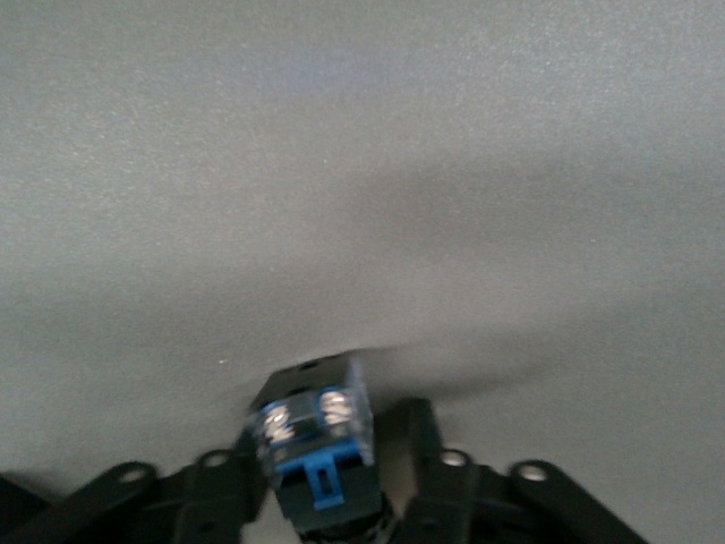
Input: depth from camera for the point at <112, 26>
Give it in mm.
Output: approx. 129 millimeters
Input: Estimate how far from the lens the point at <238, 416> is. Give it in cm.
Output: approx. 15.5 centimeters
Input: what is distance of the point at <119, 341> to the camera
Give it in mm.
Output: approx. 149 millimeters
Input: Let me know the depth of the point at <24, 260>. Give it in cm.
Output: approx. 14.3 centimeters
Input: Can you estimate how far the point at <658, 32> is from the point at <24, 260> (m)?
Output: approx. 0.214 meters
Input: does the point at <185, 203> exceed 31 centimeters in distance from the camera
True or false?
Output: false
